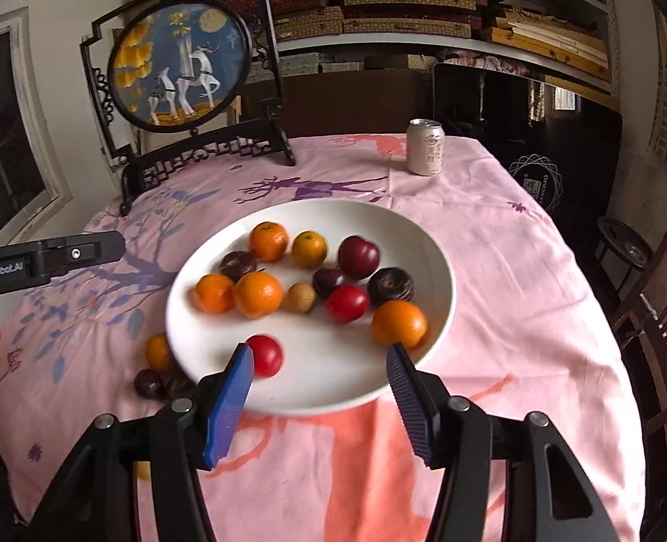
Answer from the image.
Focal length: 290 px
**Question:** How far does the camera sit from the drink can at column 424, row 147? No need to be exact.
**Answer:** Around 42 centimeters.

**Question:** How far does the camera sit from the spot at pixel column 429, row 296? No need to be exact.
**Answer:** Around 23 centimeters.

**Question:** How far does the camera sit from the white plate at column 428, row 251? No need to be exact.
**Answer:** Around 26 centimeters.

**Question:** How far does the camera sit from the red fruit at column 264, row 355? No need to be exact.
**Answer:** Around 19 centimeters.

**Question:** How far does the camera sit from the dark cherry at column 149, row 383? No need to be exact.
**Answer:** Around 18 centimeters.

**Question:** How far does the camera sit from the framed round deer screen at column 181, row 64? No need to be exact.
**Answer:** Around 40 centimeters.

